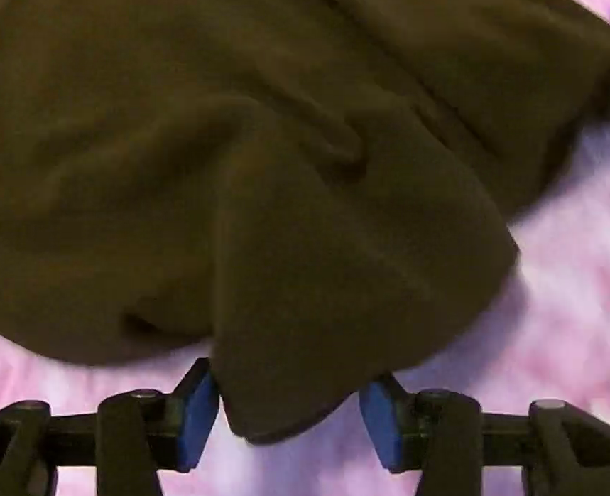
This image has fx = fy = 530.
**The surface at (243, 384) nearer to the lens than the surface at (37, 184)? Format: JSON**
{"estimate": true}

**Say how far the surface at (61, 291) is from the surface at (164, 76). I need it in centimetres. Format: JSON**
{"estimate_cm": 11.3}

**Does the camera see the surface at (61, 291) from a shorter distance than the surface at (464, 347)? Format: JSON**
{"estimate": false}

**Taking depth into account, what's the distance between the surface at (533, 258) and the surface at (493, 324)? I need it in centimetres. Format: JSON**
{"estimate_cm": 3.1}

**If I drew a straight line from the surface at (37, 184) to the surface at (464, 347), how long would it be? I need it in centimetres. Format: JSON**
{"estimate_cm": 19.8}

